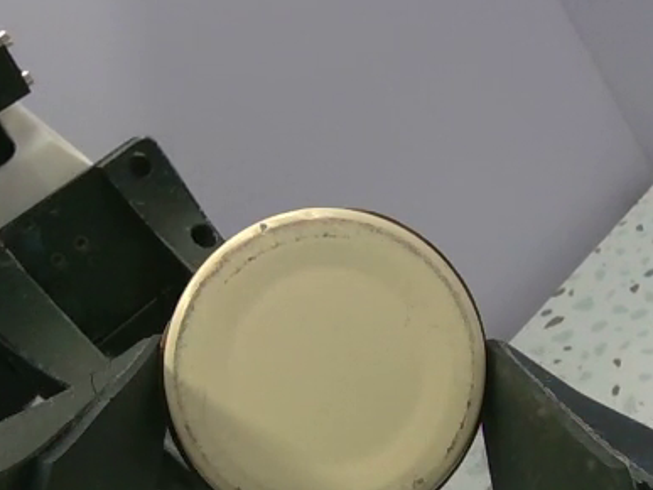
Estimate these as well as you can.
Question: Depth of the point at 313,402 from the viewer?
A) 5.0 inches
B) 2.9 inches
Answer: A)

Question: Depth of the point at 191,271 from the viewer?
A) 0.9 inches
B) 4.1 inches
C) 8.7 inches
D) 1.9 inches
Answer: C)

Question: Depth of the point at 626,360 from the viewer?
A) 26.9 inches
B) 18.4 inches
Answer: A)

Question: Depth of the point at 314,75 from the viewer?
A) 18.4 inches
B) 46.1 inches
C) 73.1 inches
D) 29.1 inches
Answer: D)

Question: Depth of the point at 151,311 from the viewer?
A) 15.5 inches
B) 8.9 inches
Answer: B)

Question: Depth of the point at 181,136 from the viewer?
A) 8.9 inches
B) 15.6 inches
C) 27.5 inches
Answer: C)

